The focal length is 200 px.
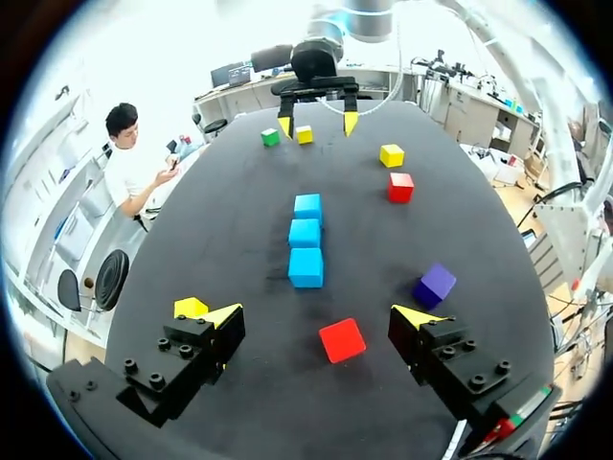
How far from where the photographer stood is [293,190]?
309mm

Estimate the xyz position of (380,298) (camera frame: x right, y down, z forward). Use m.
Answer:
(0.065, 0.064, 0.189)

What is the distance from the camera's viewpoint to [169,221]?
30.6cm

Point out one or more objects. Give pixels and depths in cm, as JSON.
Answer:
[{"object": "red cube", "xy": [341, 339], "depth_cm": 14.3}]

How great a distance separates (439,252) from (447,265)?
2.0 centimetres

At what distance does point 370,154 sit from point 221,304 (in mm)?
346

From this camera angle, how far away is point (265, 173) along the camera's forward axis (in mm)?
349

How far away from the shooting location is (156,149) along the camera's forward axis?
993mm

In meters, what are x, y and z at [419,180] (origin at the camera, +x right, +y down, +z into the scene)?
(0.171, -0.090, 0.296)

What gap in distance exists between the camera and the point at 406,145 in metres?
0.371

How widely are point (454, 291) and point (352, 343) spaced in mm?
131

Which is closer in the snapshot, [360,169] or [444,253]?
[444,253]

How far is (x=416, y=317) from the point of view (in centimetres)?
8.2

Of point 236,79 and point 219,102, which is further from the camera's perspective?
point 219,102

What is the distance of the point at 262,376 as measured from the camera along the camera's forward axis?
15.1 cm

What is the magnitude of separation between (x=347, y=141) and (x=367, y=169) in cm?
11.5

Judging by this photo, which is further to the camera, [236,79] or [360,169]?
[236,79]

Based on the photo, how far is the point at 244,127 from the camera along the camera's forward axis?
541 mm
